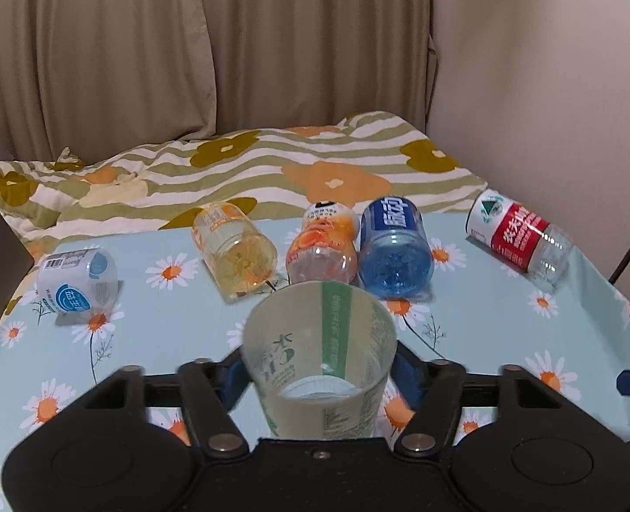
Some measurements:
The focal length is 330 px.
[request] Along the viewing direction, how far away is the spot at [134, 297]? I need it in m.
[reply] It's 0.285 meters away.
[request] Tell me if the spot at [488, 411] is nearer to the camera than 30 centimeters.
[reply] yes
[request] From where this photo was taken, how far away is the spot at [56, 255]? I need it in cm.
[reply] Its depth is about 24.7 centimeters.
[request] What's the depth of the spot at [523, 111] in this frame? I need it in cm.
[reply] It's 78.1 centimeters away.
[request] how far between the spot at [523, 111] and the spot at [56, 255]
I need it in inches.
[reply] It comes to 44.5 inches.
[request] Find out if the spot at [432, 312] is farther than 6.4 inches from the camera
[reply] yes
